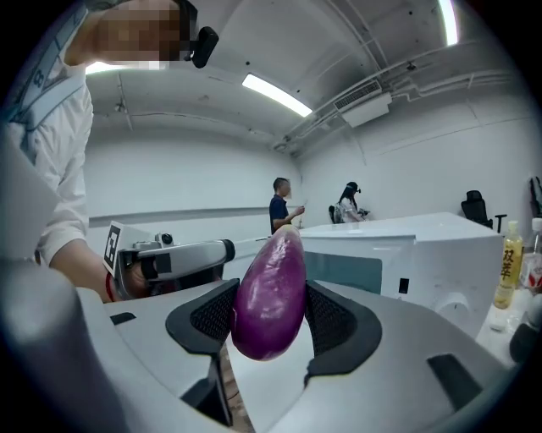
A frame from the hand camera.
(1) The spot at pixel (267,190) or the spot at pixel (215,148): which one is nearer the camera?
Solution: The spot at pixel (215,148)
(2) The spot at pixel (263,232) or the spot at pixel (307,108): which one is nearer the camera?
Solution: The spot at pixel (307,108)
(3) At what distance from the camera does the spot at pixel (166,205) appear?
Solution: About 1.79 m
